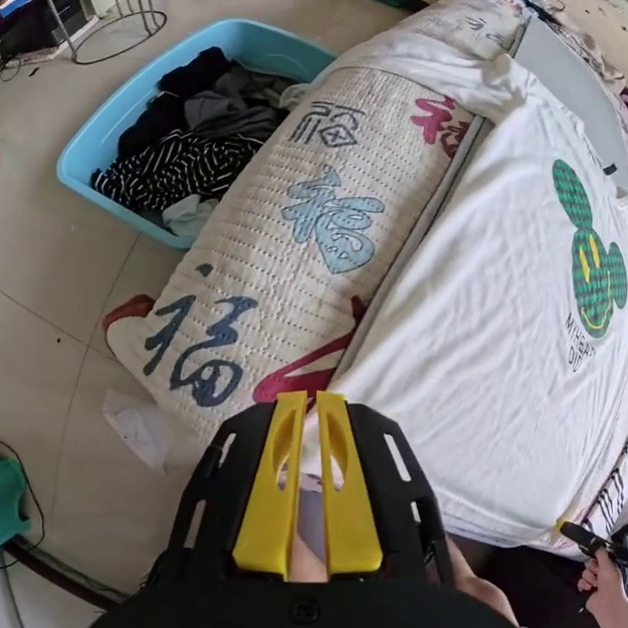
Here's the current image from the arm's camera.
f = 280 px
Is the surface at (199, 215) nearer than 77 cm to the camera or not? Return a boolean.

True

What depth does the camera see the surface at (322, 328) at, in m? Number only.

0.24

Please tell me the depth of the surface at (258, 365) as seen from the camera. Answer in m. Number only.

0.22

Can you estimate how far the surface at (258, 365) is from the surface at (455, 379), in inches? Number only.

7

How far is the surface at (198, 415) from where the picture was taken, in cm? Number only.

22

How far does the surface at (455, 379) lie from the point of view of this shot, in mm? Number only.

247

